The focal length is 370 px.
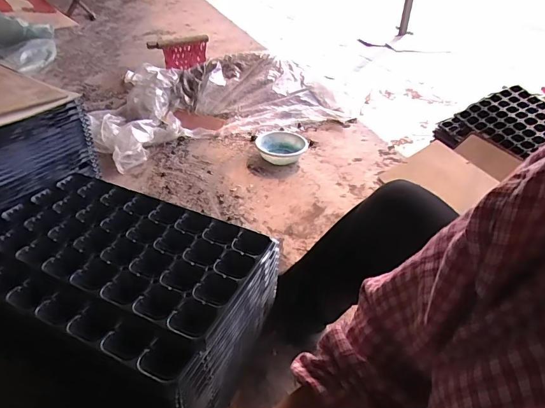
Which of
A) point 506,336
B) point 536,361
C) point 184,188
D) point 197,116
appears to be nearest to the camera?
point 536,361

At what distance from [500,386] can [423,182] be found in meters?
1.172

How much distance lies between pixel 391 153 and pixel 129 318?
1.313 m

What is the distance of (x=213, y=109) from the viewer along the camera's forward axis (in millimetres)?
1680

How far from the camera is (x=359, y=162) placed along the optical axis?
1.496 meters

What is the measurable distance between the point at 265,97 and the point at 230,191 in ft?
2.233

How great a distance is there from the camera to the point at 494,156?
121.2 centimetres

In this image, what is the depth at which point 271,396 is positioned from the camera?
0.736 meters

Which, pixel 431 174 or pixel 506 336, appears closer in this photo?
pixel 506 336

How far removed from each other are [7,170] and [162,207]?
0.314 m

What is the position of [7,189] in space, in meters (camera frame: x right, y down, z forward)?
(-0.532, -0.030, 0.752)

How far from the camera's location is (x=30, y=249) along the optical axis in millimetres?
631

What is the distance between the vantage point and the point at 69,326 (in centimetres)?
51.5

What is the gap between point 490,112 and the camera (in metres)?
1.348

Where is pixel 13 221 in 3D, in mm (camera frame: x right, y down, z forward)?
(-477, 32, 689)

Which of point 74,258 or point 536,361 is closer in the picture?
point 536,361

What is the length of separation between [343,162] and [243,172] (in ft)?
1.327

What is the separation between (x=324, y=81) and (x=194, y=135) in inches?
33.35

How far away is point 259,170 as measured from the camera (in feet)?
4.621

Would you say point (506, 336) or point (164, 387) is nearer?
point (506, 336)

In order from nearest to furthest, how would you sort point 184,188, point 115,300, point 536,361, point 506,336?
point 536,361 < point 506,336 < point 115,300 < point 184,188

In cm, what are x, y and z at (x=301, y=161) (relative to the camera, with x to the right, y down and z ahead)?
(11.5, -16.7, 146.3)

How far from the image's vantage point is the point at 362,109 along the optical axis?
6.476 feet
